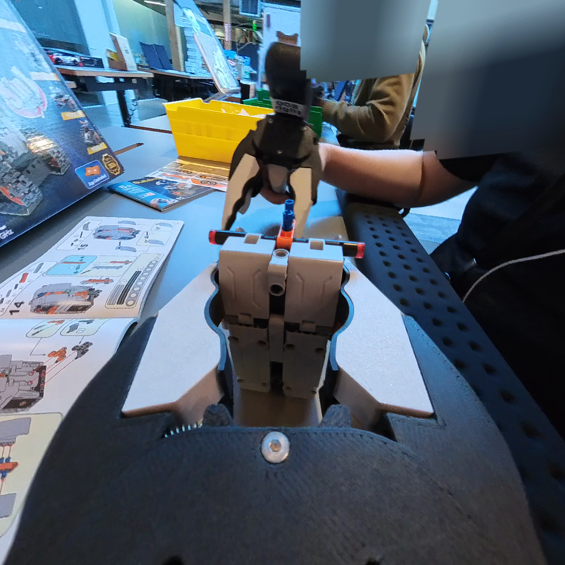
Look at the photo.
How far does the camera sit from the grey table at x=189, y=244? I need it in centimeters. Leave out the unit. 30.3
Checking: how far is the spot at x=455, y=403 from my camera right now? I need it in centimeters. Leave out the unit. 6.2
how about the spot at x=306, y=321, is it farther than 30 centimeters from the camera No.
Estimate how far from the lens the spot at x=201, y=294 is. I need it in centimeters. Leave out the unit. 10.3
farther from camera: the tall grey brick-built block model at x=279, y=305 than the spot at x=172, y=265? No.
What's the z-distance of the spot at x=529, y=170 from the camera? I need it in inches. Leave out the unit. 8.9
